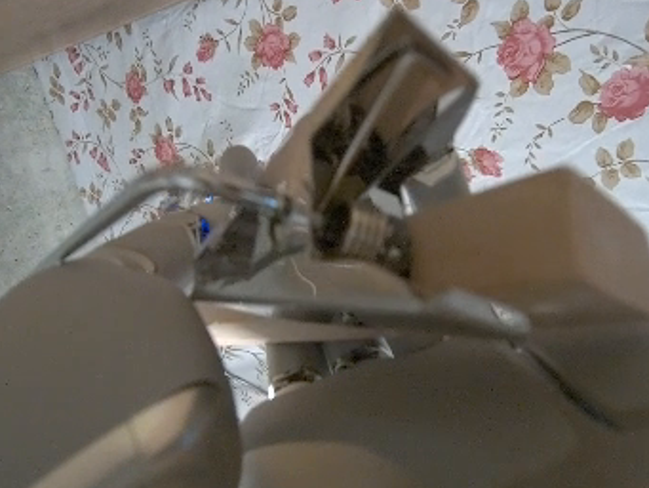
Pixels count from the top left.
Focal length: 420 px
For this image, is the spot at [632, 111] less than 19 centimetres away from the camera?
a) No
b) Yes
a)
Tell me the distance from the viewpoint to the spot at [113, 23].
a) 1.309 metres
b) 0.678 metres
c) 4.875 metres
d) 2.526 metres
b)
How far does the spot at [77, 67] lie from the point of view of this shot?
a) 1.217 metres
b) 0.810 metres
b)
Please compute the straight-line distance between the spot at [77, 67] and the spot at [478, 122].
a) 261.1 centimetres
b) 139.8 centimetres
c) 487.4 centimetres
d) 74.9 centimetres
d)
